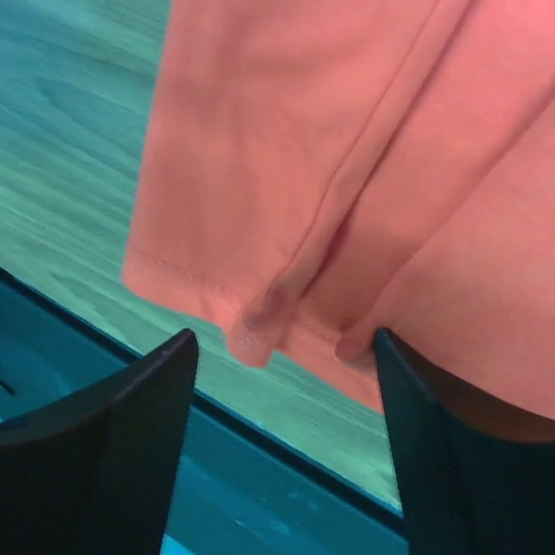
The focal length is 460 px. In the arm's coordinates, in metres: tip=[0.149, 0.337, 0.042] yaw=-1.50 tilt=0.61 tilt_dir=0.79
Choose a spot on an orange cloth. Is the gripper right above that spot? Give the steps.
Orange cloth: at (439, 172)
Where the gripper would land: (314, 306)
Offset right in the image: about 0.041 m
Offset up in the image: about 0.052 m
Image right, in the arm's axes = (cos(yaw), sin(yaw)) = (cos(-1.50), sin(-1.50)) = (0.071, -0.997)
Image up, in the arm's axes = (-sin(yaw), cos(yaw)) = (0.997, 0.071)
Move = offset right * image right + offset up * image up = 0.041 * (0.071, -0.997) + 0.052 * (0.997, 0.071) = (0.055, -0.037) m
Target = tip + move = (0.149, 0.337) + (0.055, -0.037) = (0.204, 0.300) m
Length of the move = sqrt(0.055^2 + (-0.037)^2) = 0.066 m
Lined up (within 0.02 m)? 0.066 >= 0.02, so no
